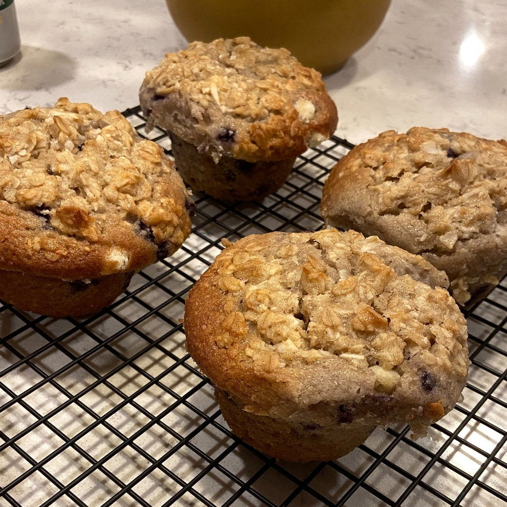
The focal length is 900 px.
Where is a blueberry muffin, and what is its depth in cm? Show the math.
Pixel: (324, 340)
Edges: (184, 326), (466, 356)
Size in pixels = √((466 - 184)² + (356 - 326)²) = 284 px
True size ≈ 8.8 cm
Depth = focal length × true size / size in pixels = 900 × 8.8 / 284 = 27.9 cm
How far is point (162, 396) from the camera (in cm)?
31.6
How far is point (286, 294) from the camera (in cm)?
28.6
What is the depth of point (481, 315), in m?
0.359
